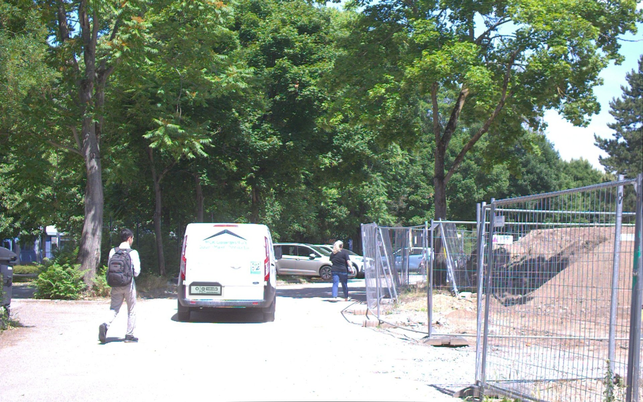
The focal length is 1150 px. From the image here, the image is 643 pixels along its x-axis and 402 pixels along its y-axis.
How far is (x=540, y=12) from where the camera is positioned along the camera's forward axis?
87.2 feet

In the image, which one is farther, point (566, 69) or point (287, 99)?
point (287, 99)

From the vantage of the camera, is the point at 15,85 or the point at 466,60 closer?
the point at 15,85

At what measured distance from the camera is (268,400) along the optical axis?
1146 centimetres

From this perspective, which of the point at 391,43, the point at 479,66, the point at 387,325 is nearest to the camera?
the point at 387,325

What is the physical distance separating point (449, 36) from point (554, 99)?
9.97 ft

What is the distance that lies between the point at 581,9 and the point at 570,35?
0.66m

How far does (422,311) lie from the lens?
26.8 meters

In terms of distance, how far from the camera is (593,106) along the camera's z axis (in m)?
26.5

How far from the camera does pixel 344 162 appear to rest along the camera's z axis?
4187cm

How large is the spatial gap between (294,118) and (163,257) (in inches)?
420

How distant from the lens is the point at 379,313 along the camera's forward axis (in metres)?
25.5

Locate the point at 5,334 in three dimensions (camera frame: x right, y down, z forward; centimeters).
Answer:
(-503, 219, 1843)

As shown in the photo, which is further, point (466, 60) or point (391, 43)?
point (391, 43)

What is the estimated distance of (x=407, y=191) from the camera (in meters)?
66.4

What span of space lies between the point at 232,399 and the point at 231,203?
3894 centimetres

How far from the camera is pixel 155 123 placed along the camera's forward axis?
34.0m

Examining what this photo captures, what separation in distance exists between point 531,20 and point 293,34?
14546 mm

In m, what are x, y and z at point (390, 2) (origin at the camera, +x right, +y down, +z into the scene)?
(1.98, -5.36, 31.88)

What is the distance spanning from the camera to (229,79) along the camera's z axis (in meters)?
31.8

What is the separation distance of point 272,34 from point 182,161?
24.1 ft

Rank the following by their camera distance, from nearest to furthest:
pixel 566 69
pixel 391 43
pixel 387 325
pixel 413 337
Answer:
pixel 413 337 → pixel 387 325 → pixel 566 69 → pixel 391 43

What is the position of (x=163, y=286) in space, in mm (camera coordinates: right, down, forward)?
(-4419, 2518, 32568)
